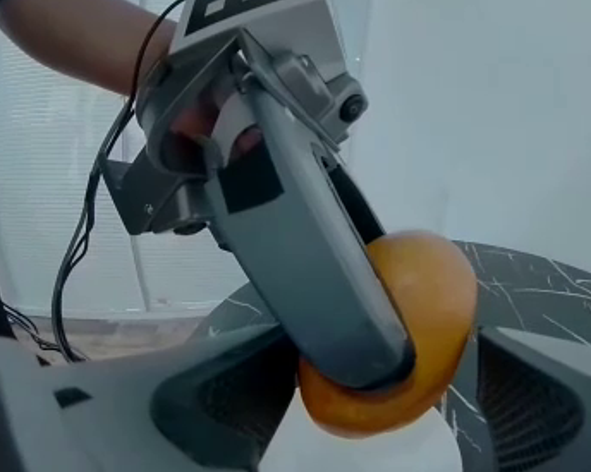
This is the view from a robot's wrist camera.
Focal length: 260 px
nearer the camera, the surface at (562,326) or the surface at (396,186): The surface at (562,326)
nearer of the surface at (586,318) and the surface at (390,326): The surface at (390,326)
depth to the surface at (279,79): 10.6 cm
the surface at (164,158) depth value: 11.9 cm
